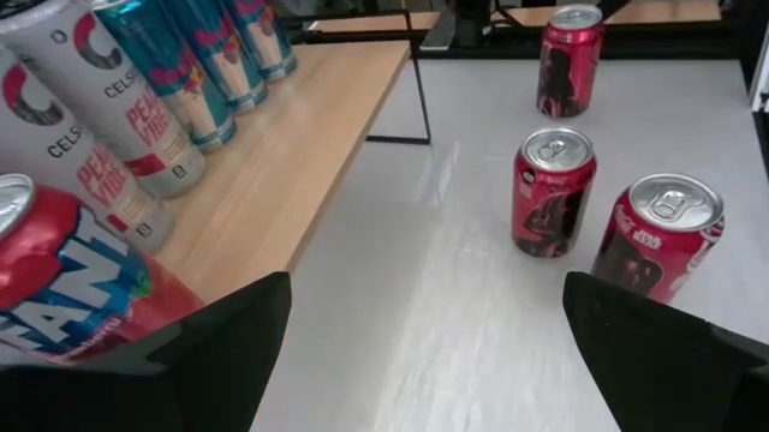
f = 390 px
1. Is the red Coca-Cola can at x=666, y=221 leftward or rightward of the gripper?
Right
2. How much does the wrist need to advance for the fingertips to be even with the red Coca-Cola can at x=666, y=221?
14.1 cm
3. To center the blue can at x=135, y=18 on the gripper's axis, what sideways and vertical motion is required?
Left 19.2 cm / up 9.7 cm
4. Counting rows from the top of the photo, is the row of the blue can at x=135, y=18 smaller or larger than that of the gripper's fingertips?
Smaller
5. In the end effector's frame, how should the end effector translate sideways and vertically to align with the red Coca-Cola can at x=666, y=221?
Right 17.2 cm / down 3.2 cm
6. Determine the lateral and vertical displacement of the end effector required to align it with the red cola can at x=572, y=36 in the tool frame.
Right 19.2 cm / up 10.0 cm
